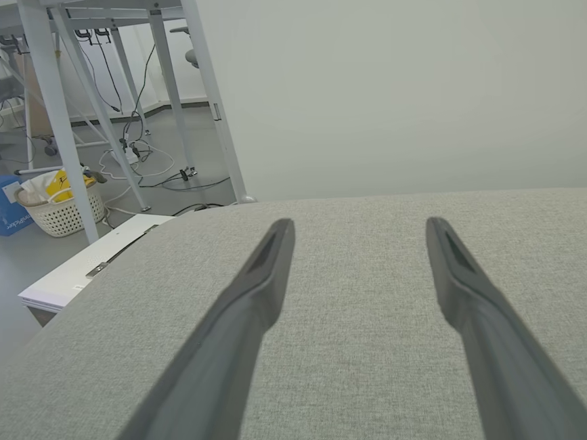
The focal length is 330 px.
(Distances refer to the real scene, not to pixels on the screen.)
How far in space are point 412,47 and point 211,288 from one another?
50.0 cm

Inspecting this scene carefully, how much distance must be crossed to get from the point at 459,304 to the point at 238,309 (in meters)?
0.053

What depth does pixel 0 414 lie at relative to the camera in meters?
0.280

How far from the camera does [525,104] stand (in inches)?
20.57

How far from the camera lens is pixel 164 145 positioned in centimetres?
227.7

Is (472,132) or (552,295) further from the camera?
(472,132)

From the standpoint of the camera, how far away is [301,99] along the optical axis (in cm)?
64.1

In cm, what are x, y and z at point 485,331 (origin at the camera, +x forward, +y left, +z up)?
(6.6, -4.1, -2.4)

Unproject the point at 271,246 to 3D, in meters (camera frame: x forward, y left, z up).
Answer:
(0.094, 0.006, -0.007)

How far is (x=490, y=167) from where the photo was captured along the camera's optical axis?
601mm

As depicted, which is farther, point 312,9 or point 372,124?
point 372,124

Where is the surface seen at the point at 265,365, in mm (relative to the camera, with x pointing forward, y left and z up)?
(256, 20, -108)

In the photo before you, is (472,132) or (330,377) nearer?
(330,377)

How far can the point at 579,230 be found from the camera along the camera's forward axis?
29.6 cm

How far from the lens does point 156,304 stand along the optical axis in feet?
1.139

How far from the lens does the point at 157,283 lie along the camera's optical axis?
1.247ft

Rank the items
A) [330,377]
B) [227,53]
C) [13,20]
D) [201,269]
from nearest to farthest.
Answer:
1. [330,377]
2. [201,269]
3. [227,53]
4. [13,20]

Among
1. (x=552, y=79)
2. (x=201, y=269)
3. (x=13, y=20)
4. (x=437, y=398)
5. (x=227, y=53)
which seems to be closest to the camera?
(x=437, y=398)

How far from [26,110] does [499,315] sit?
9.194 feet

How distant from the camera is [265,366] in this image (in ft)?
0.836

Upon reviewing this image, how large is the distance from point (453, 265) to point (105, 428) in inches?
10.63

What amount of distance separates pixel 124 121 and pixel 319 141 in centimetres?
240.9

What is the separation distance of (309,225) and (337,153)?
1.042ft
